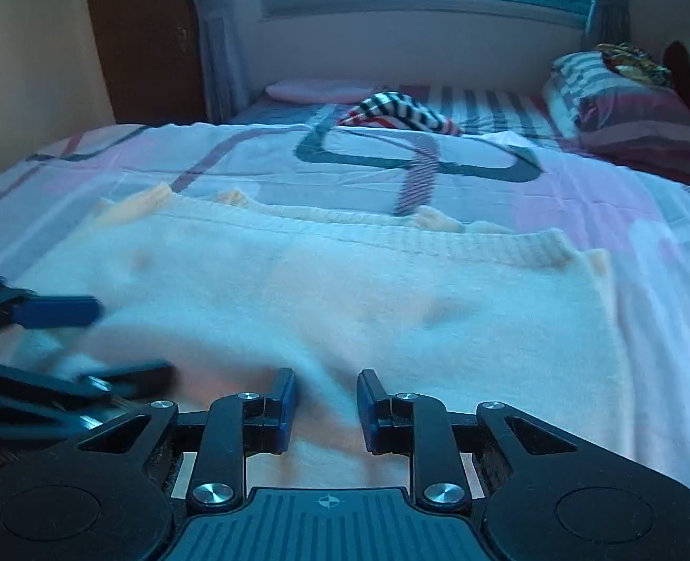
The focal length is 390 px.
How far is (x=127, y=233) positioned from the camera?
0.899 ft

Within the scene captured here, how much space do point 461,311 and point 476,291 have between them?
18 mm

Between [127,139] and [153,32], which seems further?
[153,32]

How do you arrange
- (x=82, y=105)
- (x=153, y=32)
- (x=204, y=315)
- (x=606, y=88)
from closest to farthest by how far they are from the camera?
(x=204, y=315) → (x=606, y=88) → (x=153, y=32) → (x=82, y=105)

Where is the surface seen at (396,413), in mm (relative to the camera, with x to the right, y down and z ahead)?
(13, 34, 96)

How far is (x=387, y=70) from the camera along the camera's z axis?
1668mm

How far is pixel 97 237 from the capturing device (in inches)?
10.70

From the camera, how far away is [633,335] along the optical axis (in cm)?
17.5

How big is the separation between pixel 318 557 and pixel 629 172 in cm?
44.6

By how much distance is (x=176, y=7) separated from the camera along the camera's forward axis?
159.8cm

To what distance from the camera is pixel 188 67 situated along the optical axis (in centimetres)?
182.6

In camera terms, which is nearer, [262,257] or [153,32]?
[262,257]

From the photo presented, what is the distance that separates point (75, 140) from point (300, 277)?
22.41 inches

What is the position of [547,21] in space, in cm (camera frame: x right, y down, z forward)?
(92.7, -116.6, 131.9)

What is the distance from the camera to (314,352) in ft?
0.566

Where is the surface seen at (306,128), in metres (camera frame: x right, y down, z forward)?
(-0.044, -0.177, 0.435)

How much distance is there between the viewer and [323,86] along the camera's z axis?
1.603 metres

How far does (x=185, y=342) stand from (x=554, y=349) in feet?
0.579

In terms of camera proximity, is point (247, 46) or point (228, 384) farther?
point (247, 46)

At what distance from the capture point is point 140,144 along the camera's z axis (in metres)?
0.462

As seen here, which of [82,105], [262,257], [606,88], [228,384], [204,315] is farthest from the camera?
[82,105]

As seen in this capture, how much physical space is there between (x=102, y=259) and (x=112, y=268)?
21 millimetres

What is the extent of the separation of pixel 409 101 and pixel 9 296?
2.973 ft
